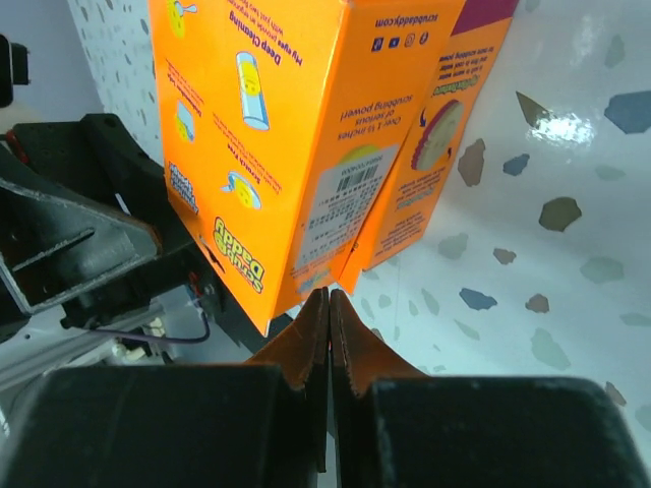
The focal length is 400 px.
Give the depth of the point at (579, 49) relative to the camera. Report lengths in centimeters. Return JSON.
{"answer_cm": 12.3}

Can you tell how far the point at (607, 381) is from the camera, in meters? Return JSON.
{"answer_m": 0.157}

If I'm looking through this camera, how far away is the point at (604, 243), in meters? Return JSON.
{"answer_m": 0.139}

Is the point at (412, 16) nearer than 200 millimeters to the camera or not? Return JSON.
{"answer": true}

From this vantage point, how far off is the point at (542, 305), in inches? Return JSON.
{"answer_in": 6.6}

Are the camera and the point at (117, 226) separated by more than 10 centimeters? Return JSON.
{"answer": true}

